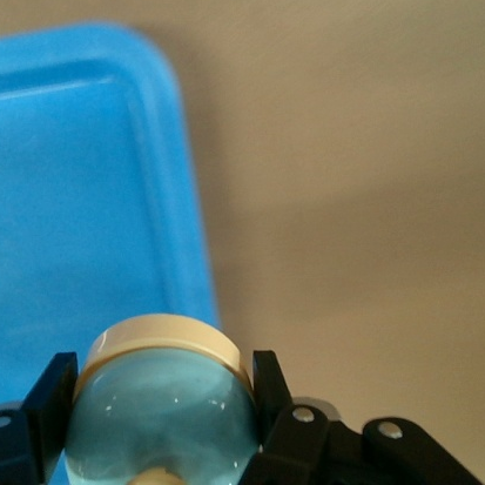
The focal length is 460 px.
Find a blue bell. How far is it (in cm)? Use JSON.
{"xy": [161, 405], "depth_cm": 12.3}
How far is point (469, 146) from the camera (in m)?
0.24
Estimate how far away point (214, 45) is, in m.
0.23
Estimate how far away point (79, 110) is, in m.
0.23
